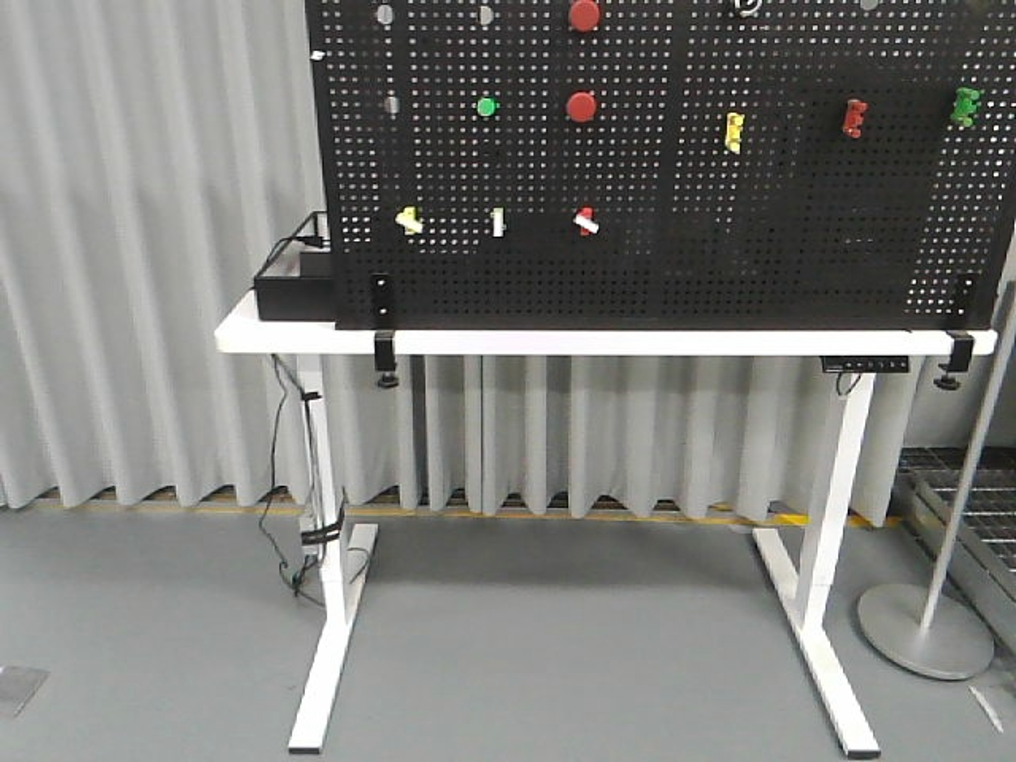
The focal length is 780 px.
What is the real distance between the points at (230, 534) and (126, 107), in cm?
110.9
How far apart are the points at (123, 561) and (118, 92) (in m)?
1.159
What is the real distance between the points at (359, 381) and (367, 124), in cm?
103.9
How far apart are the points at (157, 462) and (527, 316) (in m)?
1.503
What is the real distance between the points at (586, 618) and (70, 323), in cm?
153.2
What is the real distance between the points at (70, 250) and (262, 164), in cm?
59.0
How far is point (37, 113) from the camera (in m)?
1.828
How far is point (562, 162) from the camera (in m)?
1.105
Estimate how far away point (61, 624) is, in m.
1.790
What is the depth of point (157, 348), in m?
2.092
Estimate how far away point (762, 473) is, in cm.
209.6
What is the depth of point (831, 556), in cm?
167.8
